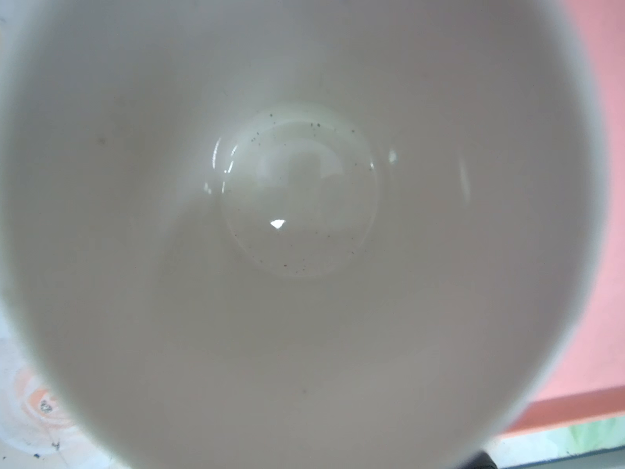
Seen from the camera, the surface at (38, 394) lies at a depth of 6.0 inches.
Seen from the camera, the surface at (329, 402) lies at a depth of 3.0 inches.
Seen from the camera, the surface at (335, 441) lies at a depth of 2.6 inches.
Seen from the camera, the surface at (588, 70) lies at a depth of 5.8 inches.
Seen from the camera, the surface at (554, 413) lies at a depth of 6.9 inches.
